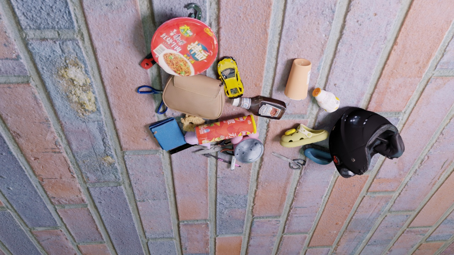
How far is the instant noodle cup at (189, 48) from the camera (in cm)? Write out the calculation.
Edge pixels: (151, 46), (218, 46)
Physical size across the line of sight ≈ 19.6 cm
Size in the image = 218 − 151 = 67 px
Focal length ≈ 330 px
Depth = focal length × physical size ÷ size in the image = 330 × 19.6 ÷ 67 = 96.5 cm
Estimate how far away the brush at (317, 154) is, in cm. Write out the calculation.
Edge pixels: (303, 149), (332, 159)
Physical size across the line of sight ≈ 12.7 cm
Size in the image = √((332 − 303)² + (159 − 149)²) = 31 px
Depth = focal length × physical size ÷ size in the image = 330 × 12.7 ÷ 31 = 135.2 cm
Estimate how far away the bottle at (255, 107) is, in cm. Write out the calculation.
Edge pixels: (231, 99), (285, 111)
Physical size across the line of sight ≈ 19.7 cm
Size in the image = √((285 − 231)² + (111 − 99)²) = 55 px
Depth = focal length × physical size ÷ size in the image = 330 × 19.7 ÷ 55 = 118.2 cm
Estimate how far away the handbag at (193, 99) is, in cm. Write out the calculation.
Edge pixels: (162, 96), (225, 96)
Physical size across the line of sight ≈ 20.7 cm
Size in the image = 225 − 162 = 63 px
Depth = focal length × physical size ÷ size in the image = 330 × 20.7 ÷ 63 = 108.4 cm
